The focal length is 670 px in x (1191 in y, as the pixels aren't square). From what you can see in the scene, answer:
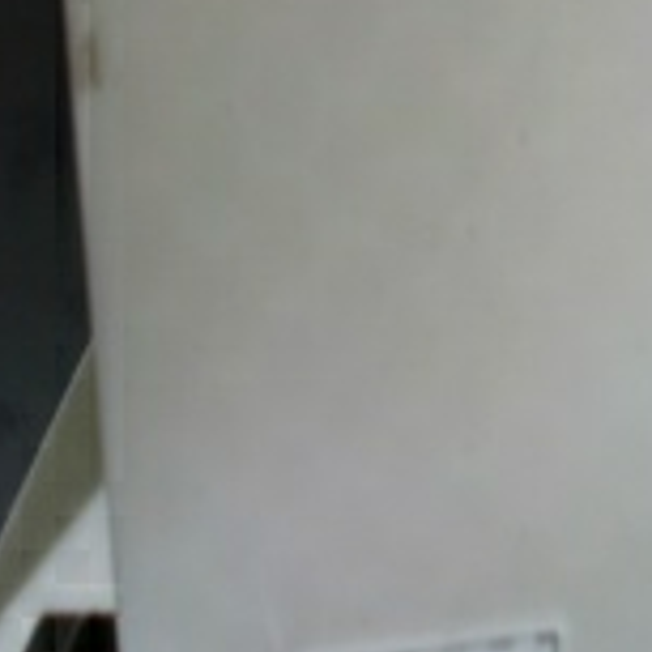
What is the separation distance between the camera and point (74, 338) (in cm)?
22.9

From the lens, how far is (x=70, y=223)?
0.22 m

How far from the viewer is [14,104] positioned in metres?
0.22

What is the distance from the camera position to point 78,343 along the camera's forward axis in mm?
229

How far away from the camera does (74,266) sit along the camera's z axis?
226 mm

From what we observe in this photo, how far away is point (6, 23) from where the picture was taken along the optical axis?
0.21m

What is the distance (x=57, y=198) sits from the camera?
22.3 centimetres

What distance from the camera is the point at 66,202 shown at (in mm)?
223

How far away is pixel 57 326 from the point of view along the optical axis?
0.23m
